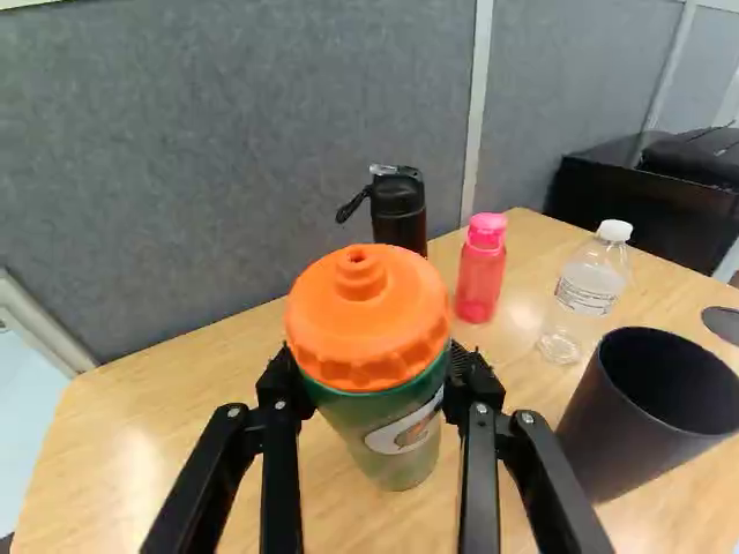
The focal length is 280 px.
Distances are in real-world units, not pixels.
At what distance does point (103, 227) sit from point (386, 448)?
1.678 feet

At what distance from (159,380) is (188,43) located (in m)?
0.482

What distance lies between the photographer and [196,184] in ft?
1.400

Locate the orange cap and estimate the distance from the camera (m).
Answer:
[366,330], 0.093 m

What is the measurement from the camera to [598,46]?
2.255 ft

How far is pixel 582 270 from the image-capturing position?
31.6cm

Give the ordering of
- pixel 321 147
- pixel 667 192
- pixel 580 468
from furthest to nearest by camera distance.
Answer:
pixel 667 192, pixel 321 147, pixel 580 468

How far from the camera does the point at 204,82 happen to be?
37.3cm

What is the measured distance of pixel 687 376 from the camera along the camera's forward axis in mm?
208

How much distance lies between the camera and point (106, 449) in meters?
0.347

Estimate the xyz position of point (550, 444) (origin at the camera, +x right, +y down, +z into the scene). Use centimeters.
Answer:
(6.8, 6.2, 10.8)

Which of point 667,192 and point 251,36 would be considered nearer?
point 251,36

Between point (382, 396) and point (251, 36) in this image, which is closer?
point (382, 396)

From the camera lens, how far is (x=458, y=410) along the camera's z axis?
0.451 ft

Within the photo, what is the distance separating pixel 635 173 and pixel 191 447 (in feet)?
3.492

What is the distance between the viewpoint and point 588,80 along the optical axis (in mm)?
727

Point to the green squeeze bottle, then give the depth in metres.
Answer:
(398,458), 0.150 metres

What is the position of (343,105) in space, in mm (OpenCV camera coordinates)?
(-63, -316, 474)

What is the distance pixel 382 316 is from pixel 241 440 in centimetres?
8.0
